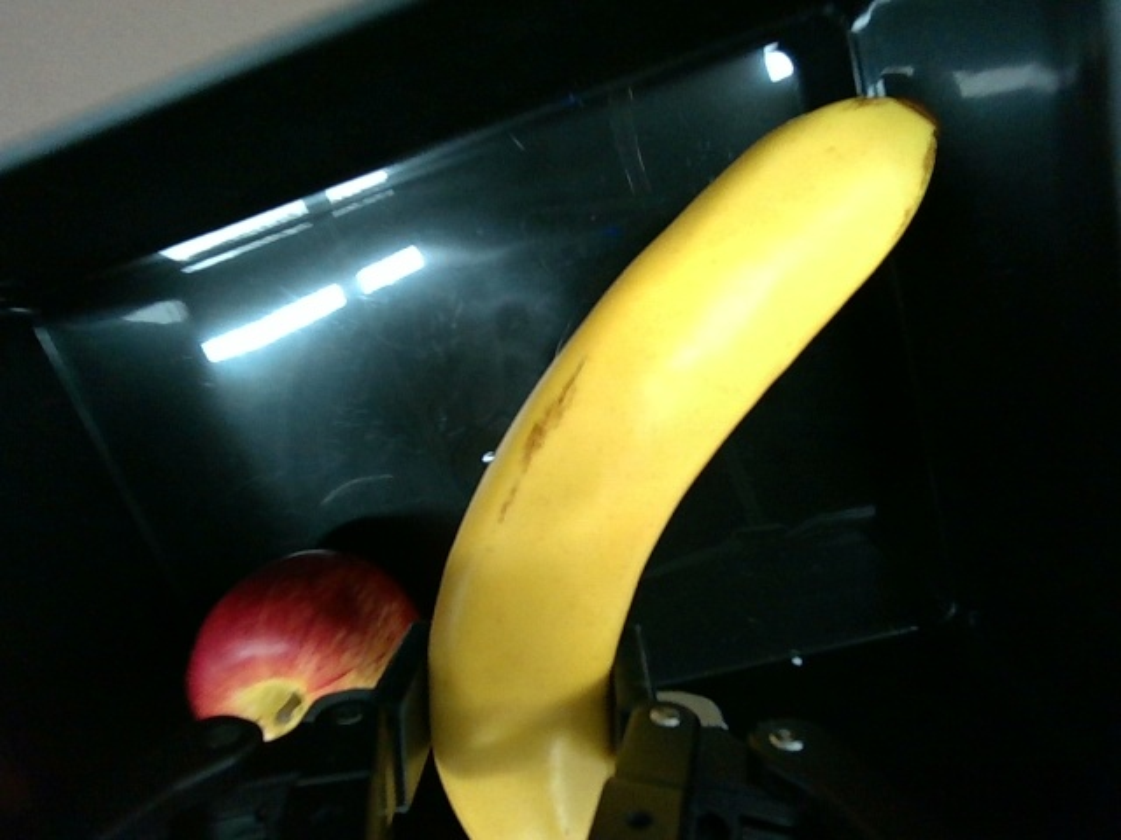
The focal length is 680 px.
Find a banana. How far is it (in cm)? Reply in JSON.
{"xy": [713, 310], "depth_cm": 11.8}
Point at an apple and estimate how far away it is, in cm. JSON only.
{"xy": [312, 625], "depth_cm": 20.8}
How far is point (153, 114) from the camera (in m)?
0.133
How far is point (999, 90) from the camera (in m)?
0.150
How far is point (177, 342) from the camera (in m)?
0.252
